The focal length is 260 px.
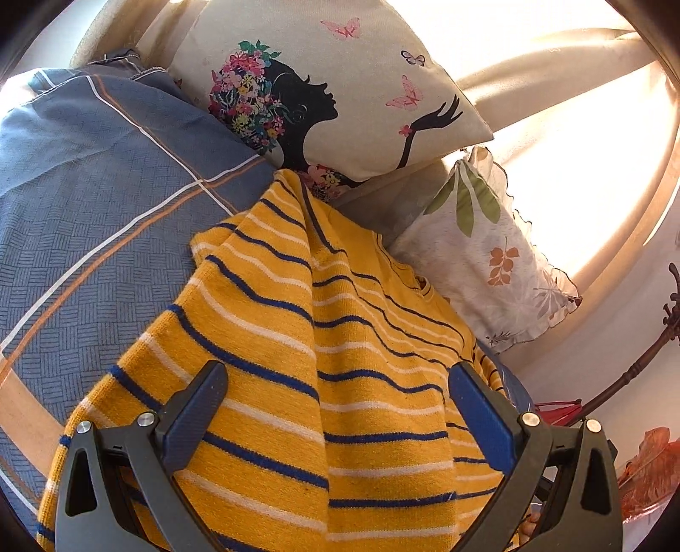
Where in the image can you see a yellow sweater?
(340,361)

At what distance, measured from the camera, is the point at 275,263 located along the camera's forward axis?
16.2 cm

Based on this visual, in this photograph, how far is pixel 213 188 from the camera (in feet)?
0.65

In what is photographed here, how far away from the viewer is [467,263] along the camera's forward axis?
0.39m

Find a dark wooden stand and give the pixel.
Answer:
[628,373]

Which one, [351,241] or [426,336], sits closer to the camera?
[426,336]

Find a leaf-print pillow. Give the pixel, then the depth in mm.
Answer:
(489,263), 383 mm

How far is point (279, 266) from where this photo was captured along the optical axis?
0.16 metres

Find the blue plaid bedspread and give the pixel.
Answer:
(97,203)

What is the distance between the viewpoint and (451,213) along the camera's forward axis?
1.164 ft

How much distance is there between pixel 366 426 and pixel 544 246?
53.9cm

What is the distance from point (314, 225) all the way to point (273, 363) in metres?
0.15

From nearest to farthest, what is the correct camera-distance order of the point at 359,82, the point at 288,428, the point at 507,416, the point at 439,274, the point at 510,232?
1. the point at 507,416
2. the point at 288,428
3. the point at 359,82
4. the point at 510,232
5. the point at 439,274

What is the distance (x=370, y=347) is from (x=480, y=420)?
9.5 cm

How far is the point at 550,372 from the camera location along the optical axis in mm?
639

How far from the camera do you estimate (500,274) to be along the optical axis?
39.4cm

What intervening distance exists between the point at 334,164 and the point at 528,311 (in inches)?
18.58

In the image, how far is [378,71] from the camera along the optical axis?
196mm

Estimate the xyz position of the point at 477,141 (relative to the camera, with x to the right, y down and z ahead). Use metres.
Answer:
(0.169, -0.175, 0.250)

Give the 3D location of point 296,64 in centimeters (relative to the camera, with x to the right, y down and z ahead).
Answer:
(-4.3, -22.5, 19.3)

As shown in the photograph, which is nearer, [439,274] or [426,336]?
[426,336]
